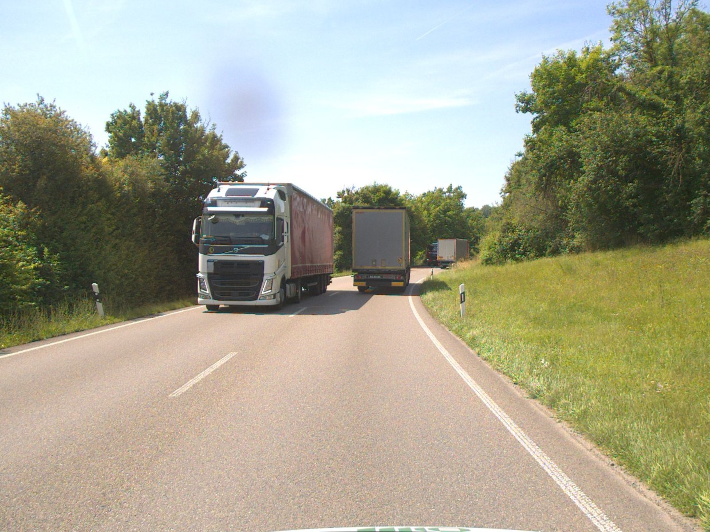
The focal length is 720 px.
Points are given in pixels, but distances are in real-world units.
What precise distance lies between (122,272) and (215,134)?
12.5m

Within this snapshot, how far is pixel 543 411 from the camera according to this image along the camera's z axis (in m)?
7.63

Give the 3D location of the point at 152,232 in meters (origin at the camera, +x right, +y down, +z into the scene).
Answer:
(-7.95, -1.24, 28.42)

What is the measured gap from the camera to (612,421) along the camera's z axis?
628 centimetres

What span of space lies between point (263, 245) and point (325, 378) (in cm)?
1340

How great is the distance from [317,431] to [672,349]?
6.30 meters

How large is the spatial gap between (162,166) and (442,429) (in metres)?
27.5

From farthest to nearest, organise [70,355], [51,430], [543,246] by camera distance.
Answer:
[543,246]
[70,355]
[51,430]

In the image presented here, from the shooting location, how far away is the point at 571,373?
30.9 feet

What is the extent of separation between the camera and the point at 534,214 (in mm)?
52451

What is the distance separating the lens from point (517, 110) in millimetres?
46611

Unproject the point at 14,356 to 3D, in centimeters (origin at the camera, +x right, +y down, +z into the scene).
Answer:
(-558, 141, 1194)

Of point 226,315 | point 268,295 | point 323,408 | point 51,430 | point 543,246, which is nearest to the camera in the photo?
point 51,430

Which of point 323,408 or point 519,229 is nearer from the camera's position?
point 323,408

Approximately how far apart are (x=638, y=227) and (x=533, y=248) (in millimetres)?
10682

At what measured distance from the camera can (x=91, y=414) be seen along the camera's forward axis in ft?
24.2

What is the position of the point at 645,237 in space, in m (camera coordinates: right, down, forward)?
(17.64, -1.66, 42.93)

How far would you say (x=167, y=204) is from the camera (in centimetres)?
3024

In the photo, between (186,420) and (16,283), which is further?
(16,283)

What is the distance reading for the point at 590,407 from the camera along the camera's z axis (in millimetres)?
6989

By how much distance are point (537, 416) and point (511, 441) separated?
1.22 metres

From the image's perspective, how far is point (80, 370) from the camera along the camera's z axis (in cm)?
1027

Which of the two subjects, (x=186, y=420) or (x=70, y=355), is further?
(x=70, y=355)
